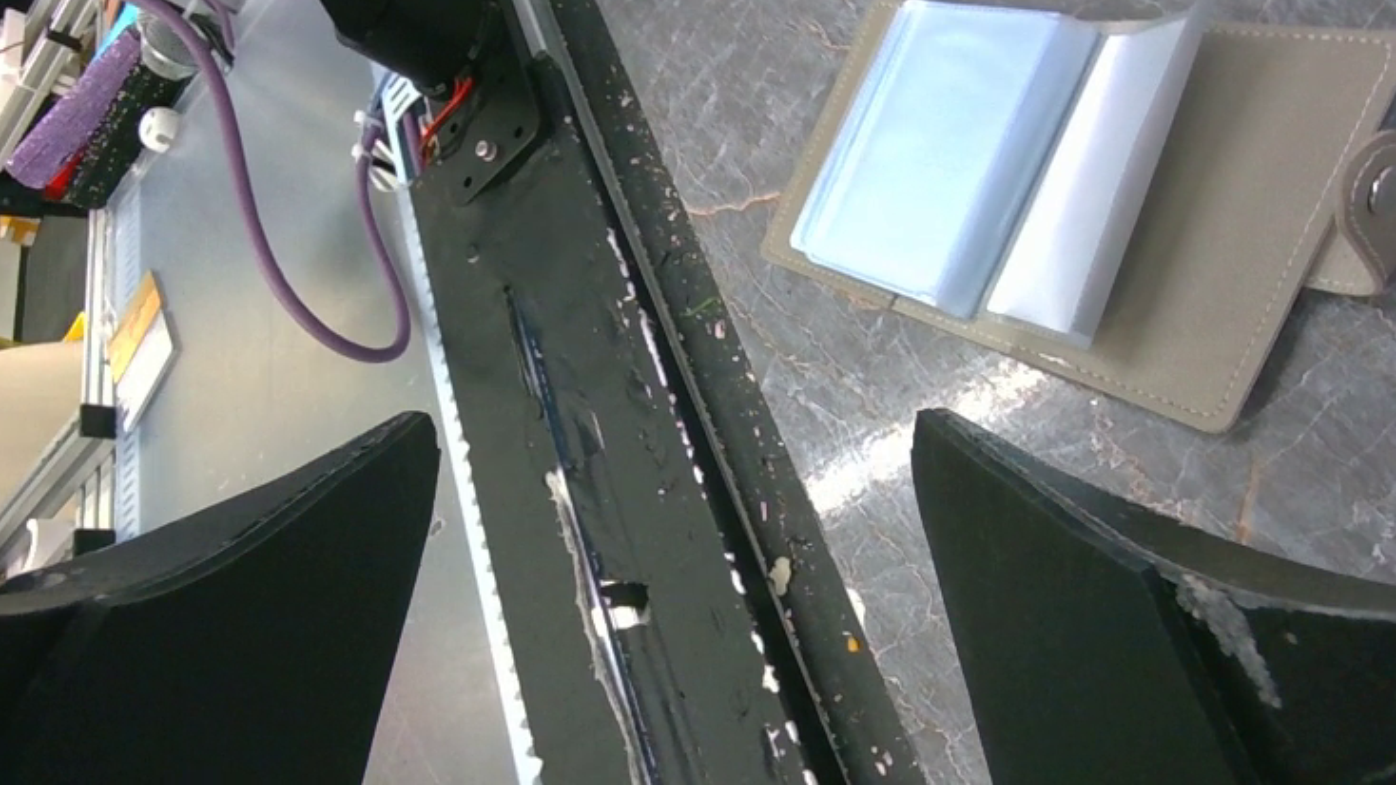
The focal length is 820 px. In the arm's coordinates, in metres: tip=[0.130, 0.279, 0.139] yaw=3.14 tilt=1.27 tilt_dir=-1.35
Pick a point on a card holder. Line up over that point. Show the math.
Card holder: pixel (1286, 204)
Where the gripper would land: (934, 493)
Error right in the picture ~ 0.101 m
Error up in the picture ~ 0.064 m
Picture right, in the arm's axes = (cos(yaw), sin(yaw)) = (cos(3.14), sin(3.14)) = (-1.000, 0.002)
Picture up, in the arm's axes = (-sin(yaw), cos(yaw)) = (-0.002, -1.000)
Move = error right * picture right + error up * picture up = 0.101 * (-1.000, 0.002) + 0.064 * (-0.002, -1.000) = (-0.101, -0.064) m
Target = tip + move = (0.130, 0.279) + (-0.101, -0.064) = (0.029, 0.215) m
Distance to move = sqrt((-0.101)**2 + (-0.064)**2) = 0.120 m
Lined up to begin with (within 0.02 m)? 0.120 >= 0.02, so no
